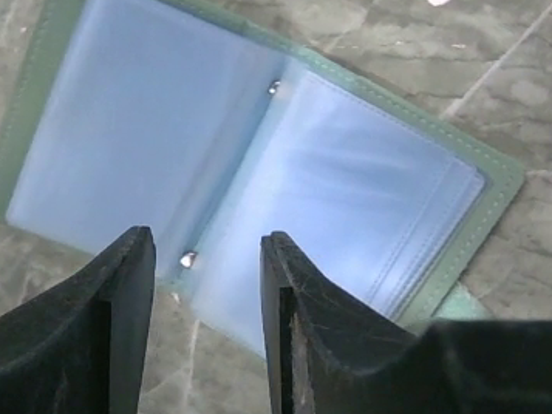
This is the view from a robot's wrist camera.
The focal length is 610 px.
- the point at (534, 255) camera distance: 18.9 centimeters.
- distance from camera to the point at (260, 48): 20.1 centimeters.
- depth to the card holder at pixel (249, 164): 20.5 centimeters.
- true distance the point at (487, 16) to the card holder at pixel (249, 164): 8.7 centimeters.
- camera range to the point at (487, 16): 18.0 centimeters.
- the point at (313, 204) camera depth: 20.2 centimeters.
- measured distance the point at (534, 255) to the point at (260, 48): 10.7 centimeters.
